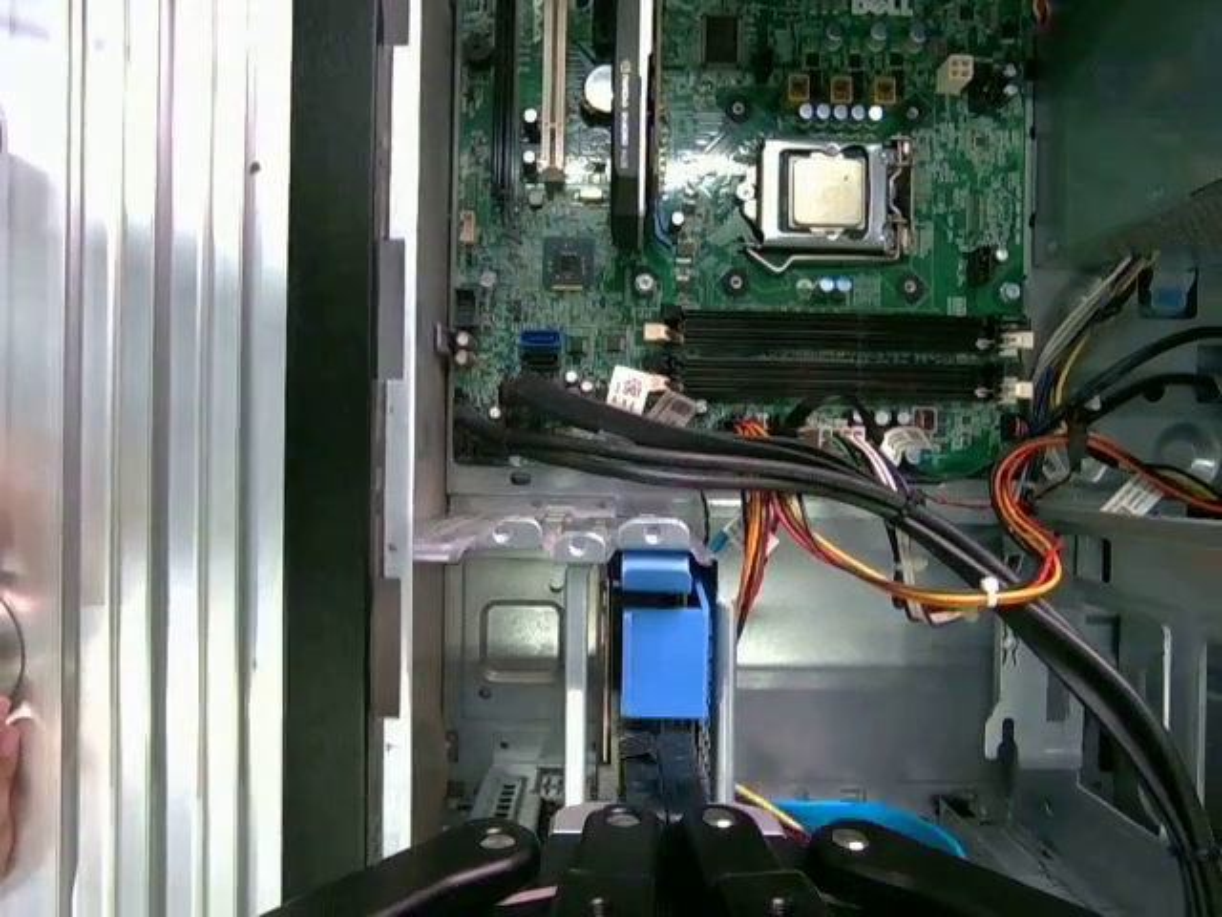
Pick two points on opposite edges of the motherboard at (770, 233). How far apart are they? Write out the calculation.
Actual size ≈ 24.8 cm
Edges: (453, 227), (1024, 238)
Apparent size = √((1024 - 453)² + (238 - 227)²) = 571 px
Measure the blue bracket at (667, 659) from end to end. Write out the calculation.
Actual size ≈ 4.0 cm
Edges: (667, 553), (667, 719)
Apparent size = 719 - 553 = 166 px
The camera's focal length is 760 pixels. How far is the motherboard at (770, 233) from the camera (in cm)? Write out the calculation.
Distance = focal length × actual size / apparent size = 760 × 24.8 / 571 = 33.0 cm
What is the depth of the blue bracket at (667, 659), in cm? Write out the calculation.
Distance = focal length × actual size / apparent size = 760 × 4.0 / 166 = 18.3 cm
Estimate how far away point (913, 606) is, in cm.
28.3
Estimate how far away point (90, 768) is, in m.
0.34
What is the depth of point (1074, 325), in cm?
31.5
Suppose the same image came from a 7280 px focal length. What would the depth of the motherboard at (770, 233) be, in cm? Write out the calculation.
Distance = focal length × actual size / apparent size = 7280 × 24.8 / 571 = 316.2 cm
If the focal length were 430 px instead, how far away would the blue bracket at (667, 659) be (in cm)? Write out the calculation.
Distance = focal length × actual size / apparent size = 430 × 4.0 / 166 = 10.4 cm
